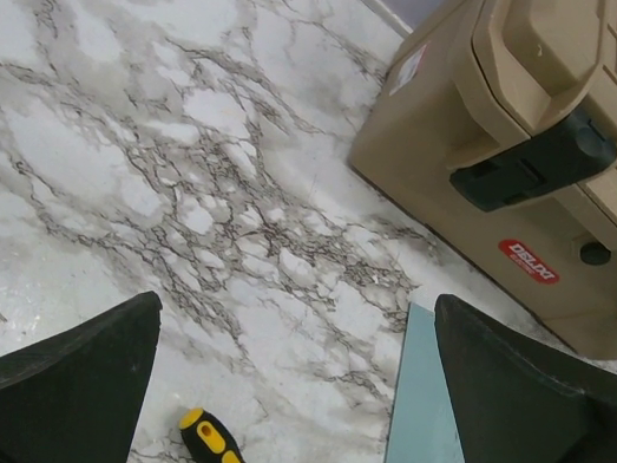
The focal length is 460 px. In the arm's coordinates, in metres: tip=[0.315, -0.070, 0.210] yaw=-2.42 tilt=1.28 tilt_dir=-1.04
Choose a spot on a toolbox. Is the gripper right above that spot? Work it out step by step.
Toolbox: pixel (527, 129)
Spot straight below the gripper: (146, 360)
Offset right in the image ≈ 0.183 m
Offset up in the image ≈ 0.143 m
Image right, in the arm's axes = (cos(yaw), sin(yaw)) = (cos(-2.42), sin(-2.42)) = (-0.751, -0.661)
Image up, in the arm's axes = (-sin(yaw), cos(yaw)) = (0.661, -0.751)
Move = offset right · image right + offset up · image up = 0.183 · (-0.751, -0.661) + 0.143 · (0.661, -0.751) = (-0.043, -0.228) m
Target = tip + move = (0.315, -0.070) + (-0.043, -0.228) = (0.272, -0.298) m
Distance to move = √((-0.043)² + (-0.228)²) = 0.232 m
Lined up (within 0.02 m)? 0.232 ≥ 0.02, so no
